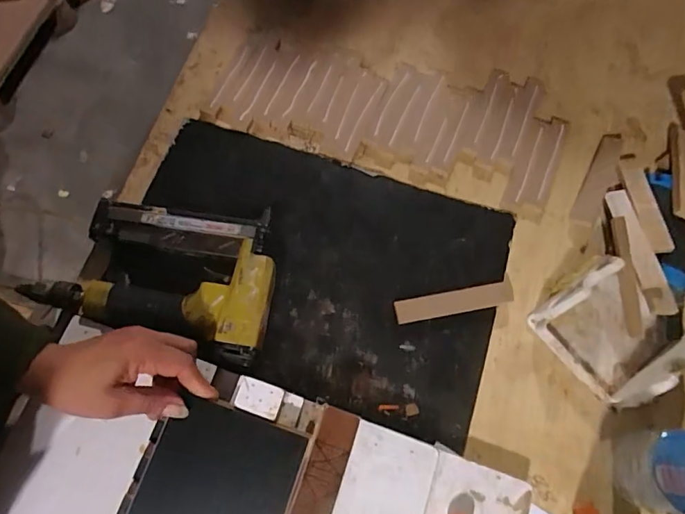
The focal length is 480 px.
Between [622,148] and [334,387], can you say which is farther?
[622,148]

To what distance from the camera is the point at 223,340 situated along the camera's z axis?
1.363 ft

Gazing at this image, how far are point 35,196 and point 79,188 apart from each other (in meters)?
0.115

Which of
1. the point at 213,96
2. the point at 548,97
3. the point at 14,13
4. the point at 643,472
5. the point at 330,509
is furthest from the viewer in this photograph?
the point at 14,13

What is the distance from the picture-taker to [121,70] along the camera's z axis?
1.408 meters

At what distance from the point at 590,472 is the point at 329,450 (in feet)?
0.805

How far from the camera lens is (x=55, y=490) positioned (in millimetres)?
390

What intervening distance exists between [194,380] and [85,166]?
1.121 m

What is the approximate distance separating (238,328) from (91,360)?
0.120m

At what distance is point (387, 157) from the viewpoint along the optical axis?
1.716 ft

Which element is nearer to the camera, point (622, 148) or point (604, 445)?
point (604, 445)

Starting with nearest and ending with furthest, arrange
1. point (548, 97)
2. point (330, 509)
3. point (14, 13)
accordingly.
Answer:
point (330, 509), point (548, 97), point (14, 13)

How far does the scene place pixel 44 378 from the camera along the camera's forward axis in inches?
13.41

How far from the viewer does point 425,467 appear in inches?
15.66

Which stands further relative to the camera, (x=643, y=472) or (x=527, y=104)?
(x=527, y=104)

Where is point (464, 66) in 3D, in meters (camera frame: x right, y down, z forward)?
(0.161, -0.254, 0.652)

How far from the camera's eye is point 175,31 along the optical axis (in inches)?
56.80

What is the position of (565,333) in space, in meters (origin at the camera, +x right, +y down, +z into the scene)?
(0.214, 0.073, 0.478)

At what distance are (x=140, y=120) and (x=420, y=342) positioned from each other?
1225 millimetres

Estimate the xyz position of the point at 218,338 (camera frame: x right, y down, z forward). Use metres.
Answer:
(-0.109, 0.072, 0.416)

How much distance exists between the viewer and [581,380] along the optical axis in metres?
0.455

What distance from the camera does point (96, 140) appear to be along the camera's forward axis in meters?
1.290

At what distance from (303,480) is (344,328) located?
0.143 metres
